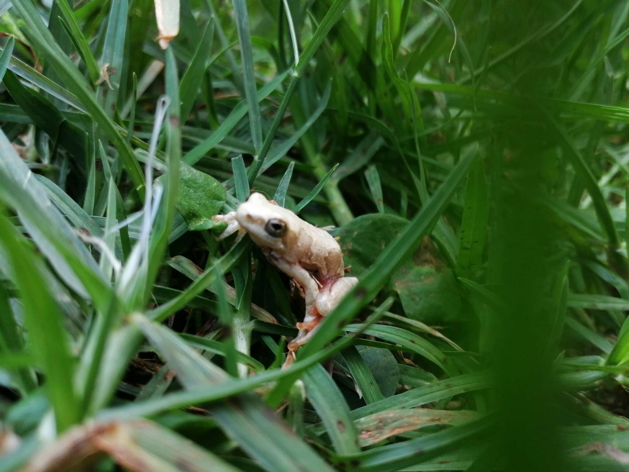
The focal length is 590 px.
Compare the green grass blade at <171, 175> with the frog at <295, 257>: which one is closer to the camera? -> green grass blade
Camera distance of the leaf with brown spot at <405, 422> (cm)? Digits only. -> 8
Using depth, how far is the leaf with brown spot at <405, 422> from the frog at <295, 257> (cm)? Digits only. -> 3
